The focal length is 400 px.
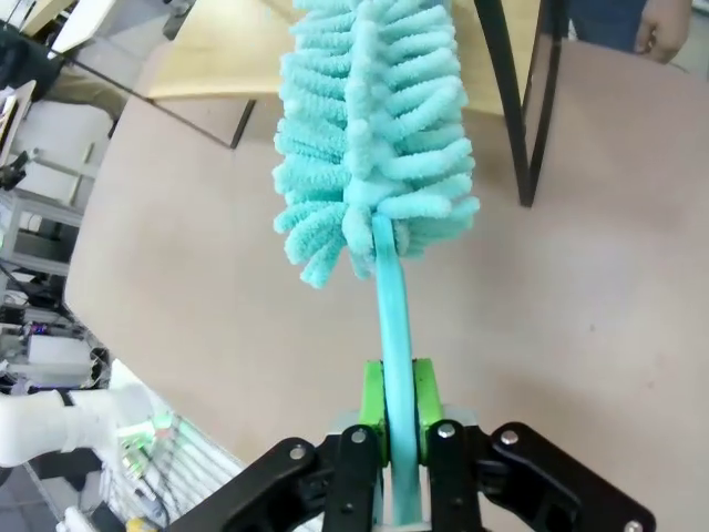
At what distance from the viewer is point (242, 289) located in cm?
47.4

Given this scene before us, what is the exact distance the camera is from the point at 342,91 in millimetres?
142

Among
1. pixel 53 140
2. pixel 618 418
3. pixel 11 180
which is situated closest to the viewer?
pixel 618 418

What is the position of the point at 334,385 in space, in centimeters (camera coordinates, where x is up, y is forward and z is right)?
(-11.1, 40.2, -1.2)

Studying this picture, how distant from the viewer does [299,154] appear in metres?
0.15

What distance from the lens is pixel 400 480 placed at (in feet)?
0.37

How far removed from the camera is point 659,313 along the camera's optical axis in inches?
10.74

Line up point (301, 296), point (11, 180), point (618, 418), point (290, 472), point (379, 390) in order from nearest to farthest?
point (290, 472)
point (379, 390)
point (618, 418)
point (301, 296)
point (11, 180)

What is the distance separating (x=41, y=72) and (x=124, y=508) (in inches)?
77.86

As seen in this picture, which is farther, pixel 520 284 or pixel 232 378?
pixel 232 378

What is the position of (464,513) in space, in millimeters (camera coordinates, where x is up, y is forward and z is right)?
(-50, 73, 25)

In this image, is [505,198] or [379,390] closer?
[379,390]

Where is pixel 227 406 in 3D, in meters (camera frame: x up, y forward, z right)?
(-0.158, 0.460, -0.144)

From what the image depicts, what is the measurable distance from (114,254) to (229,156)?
0.957 feet

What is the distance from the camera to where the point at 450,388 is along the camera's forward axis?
35.0cm

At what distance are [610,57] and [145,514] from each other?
1087 millimetres

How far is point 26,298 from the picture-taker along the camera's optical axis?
157.5 cm

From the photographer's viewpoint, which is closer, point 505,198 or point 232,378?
point 505,198

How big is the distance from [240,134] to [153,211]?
0.643 ft

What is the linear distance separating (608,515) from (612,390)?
0.932 feet

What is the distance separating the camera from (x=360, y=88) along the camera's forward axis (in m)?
0.13

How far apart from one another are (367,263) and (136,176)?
63.0 cm

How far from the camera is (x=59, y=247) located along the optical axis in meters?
1.82
